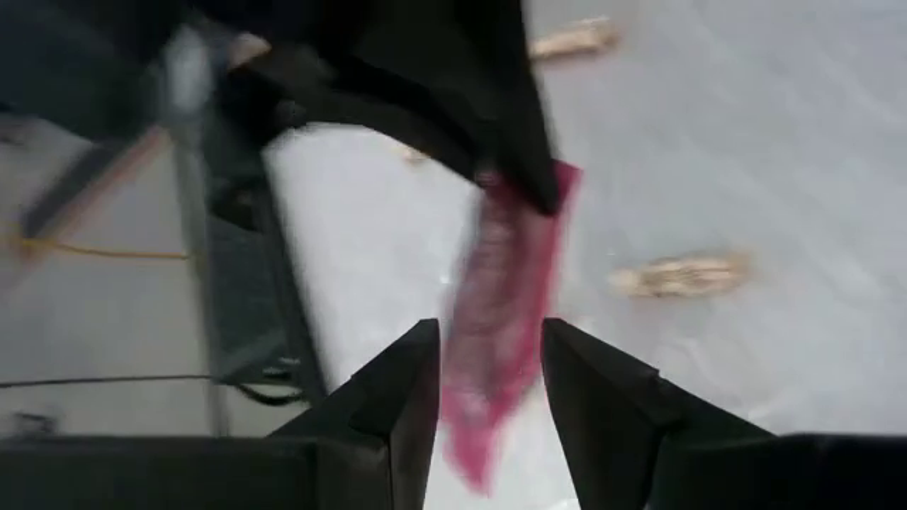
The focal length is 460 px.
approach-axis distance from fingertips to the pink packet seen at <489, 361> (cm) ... 1.4
